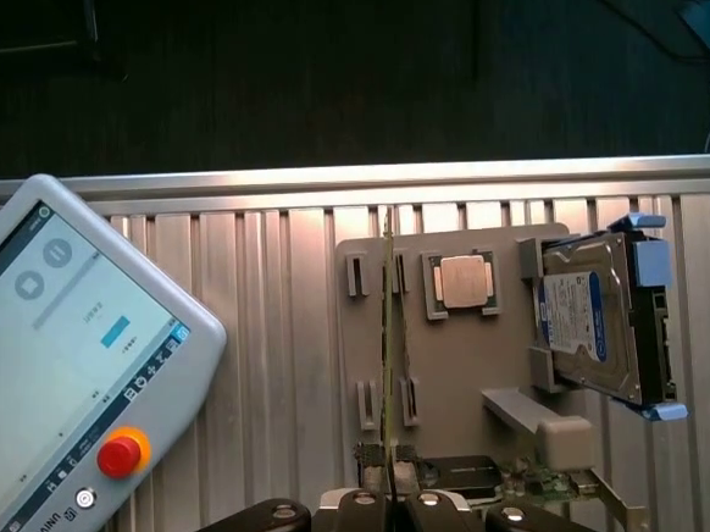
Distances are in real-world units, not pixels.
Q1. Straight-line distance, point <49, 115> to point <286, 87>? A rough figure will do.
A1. Approximately 0.6 m.

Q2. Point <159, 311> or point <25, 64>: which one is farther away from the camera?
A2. Point <25, 64>.

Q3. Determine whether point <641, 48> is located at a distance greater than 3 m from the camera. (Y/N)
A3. N.

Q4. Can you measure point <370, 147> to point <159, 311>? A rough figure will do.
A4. Approximately 1.0 m.

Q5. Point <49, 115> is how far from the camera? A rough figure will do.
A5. Approximately 1.3 m.

